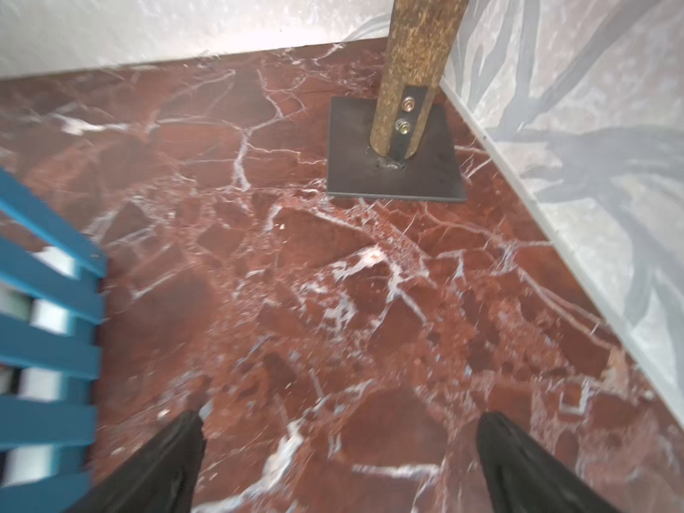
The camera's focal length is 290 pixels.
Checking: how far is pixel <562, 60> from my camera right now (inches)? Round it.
It's about 12 in away.
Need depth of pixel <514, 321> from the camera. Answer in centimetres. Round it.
I'd estimate 24 cm.
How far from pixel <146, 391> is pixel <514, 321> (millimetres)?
Roughly 284 mm.
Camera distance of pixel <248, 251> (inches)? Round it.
10 in from the camera.
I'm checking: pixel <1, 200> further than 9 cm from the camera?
yes
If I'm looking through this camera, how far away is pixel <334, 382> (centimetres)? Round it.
About 21 cm from the camera.
